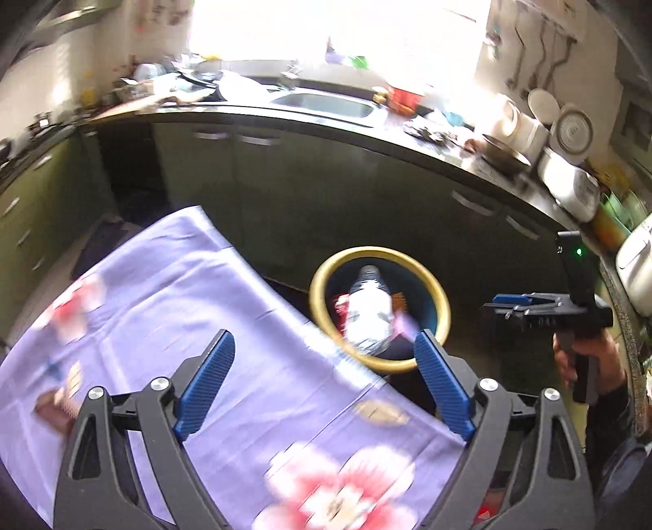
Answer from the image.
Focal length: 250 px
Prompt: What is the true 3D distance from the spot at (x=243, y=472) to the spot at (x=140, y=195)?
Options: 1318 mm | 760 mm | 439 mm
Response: 1318 mm

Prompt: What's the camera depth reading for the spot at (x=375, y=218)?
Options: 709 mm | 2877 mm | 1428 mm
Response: 709 mm

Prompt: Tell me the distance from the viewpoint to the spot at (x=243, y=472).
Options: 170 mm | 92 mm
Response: 170 mm

